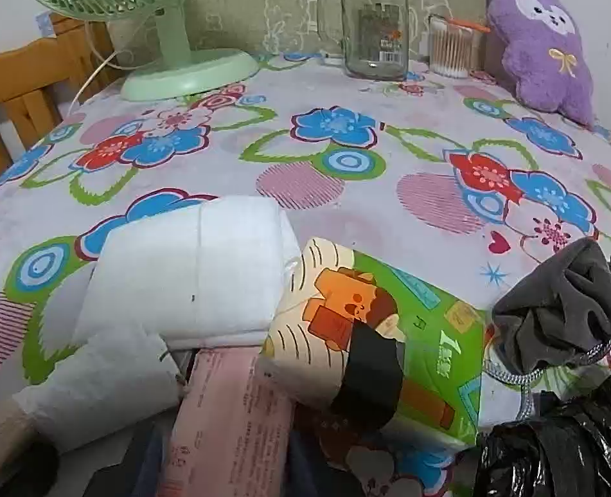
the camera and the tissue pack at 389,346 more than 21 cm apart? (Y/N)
N
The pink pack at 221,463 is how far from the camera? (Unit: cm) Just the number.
10
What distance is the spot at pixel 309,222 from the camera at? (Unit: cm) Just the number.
21
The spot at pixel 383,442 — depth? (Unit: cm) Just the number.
12
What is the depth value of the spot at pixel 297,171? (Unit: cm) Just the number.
26
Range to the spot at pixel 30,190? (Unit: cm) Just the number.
27
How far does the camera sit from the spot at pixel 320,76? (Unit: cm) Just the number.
43
